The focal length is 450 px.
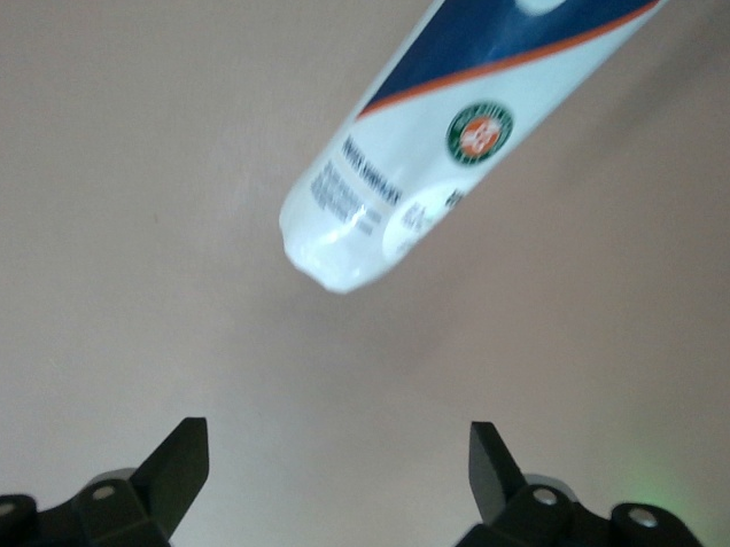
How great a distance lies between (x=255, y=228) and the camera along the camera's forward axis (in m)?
0.318

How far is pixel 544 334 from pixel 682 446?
0.174m

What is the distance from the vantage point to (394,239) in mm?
228

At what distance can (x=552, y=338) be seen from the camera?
331 mm

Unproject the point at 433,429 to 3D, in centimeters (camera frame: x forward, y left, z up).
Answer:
(40.9, -6.3, -14.5)

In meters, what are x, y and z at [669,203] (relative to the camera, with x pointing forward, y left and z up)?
(0.263, -0.182, 0.042)

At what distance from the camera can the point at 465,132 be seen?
0.625ft

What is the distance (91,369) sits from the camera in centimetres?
43.8

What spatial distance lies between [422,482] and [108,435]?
0.356 m

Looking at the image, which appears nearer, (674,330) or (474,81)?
(474,81)

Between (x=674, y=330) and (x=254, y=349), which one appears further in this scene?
(x=254, y=349)

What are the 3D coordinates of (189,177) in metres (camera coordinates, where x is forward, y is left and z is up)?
(0.303, 0.119, 0.066)

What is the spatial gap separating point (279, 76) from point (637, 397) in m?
0.353

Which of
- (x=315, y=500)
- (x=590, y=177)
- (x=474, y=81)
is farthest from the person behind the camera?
(x=315, y=500)

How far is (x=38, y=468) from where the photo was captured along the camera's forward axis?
1.866 ft

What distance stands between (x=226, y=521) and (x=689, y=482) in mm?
523

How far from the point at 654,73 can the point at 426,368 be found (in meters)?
0.250

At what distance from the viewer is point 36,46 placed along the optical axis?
0.271 meters

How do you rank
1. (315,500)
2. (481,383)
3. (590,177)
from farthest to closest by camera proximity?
(315,500)
(481,383)
(590,177)

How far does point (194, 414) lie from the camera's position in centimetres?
45.3

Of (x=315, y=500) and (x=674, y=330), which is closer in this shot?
(x=674, y=330)

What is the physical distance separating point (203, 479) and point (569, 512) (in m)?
0.111

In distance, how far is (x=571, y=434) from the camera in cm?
38.4
